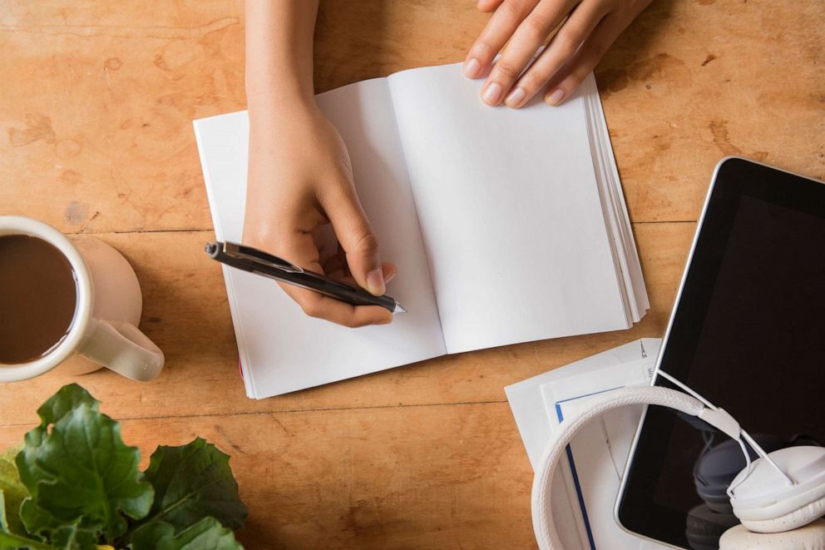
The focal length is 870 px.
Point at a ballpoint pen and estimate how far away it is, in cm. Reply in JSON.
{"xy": [295, 275], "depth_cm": 55.5}
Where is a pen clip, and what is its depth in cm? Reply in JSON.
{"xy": [259, 257], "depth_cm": 50.9}
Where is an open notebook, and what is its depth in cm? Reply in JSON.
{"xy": [444, 227], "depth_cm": 64.4}
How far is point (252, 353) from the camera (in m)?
0.65
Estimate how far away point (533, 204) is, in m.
0.65
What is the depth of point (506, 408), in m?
0.66
